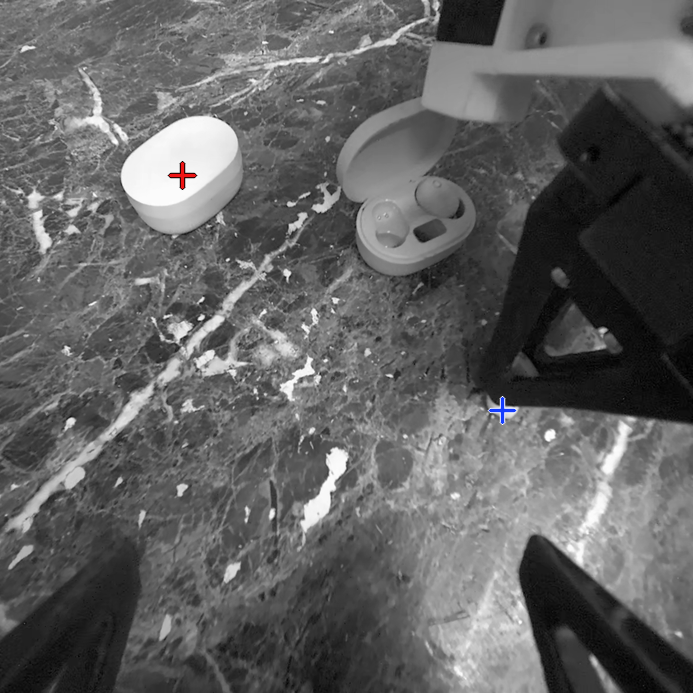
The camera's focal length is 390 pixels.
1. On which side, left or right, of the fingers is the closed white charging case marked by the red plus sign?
left
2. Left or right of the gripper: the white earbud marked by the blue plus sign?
right
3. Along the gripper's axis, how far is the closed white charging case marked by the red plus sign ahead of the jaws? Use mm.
131mm
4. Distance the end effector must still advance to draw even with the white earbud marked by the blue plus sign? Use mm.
73mm
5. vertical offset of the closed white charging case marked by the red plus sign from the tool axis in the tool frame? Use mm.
68mm up
